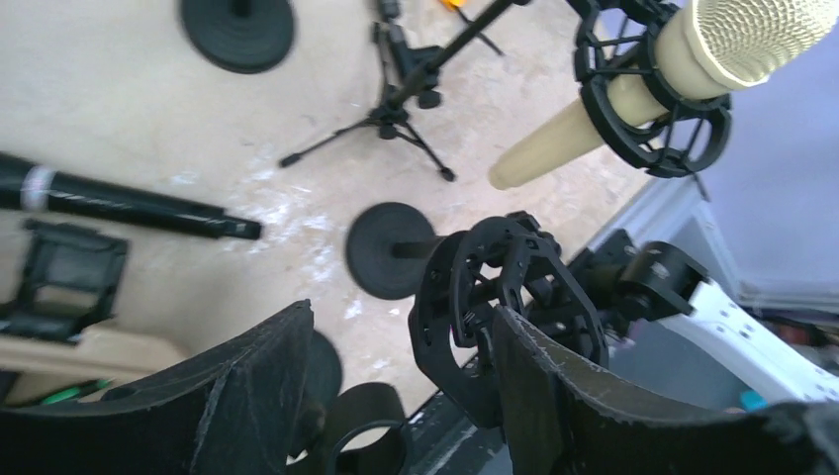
1. To tow the black microphone at (39, 188) closer to the centre of the photo, which side of it should the rope be tied to, right or left?
right
2. Of the two upright gridlines in a rule-of-thirds overlay, which one, left or right, is more distant from the black microphone at (39, 188)?
right
